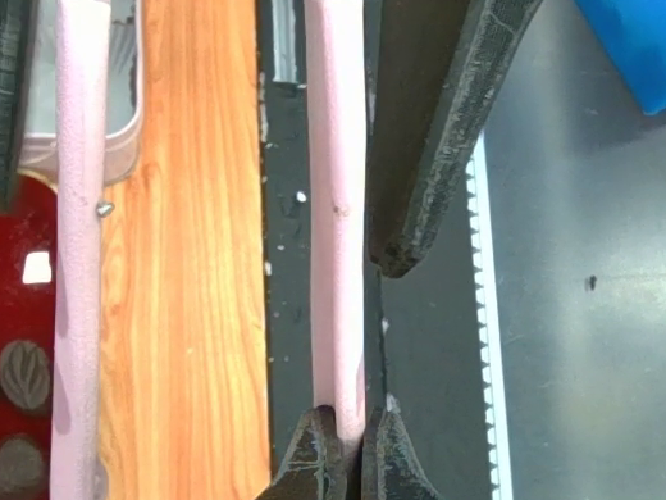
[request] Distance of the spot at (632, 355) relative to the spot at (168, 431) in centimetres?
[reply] The actual distance between the spot at (168, 431) and the spot at (632, 355) is close to 26.4 centimetres.
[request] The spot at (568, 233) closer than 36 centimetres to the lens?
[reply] Nope.
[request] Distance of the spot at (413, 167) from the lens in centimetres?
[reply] The spot at (413, 167) sits 12.9 centimetres from the camera.
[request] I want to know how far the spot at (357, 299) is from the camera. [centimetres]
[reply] The depth of the spot at (357, 299) is 12.0 centimetres.
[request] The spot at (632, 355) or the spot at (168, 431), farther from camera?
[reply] Of the spot at (632, 355) and the spot at (168, 431), the one farther from the camera is the spot at (632, 355).
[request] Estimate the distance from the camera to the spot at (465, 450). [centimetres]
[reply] The spot at (465, 450) has a depth from the camera of 43.2 centimetres.
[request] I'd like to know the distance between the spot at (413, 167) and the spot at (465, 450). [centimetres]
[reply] Taking depth into account, the spot at (413, 167) and the spot at (465, 450) are 33.1 centimetres apart.
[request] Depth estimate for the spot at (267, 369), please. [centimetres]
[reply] The depth of the spot at (267, 369) is 42.2 centimetres.
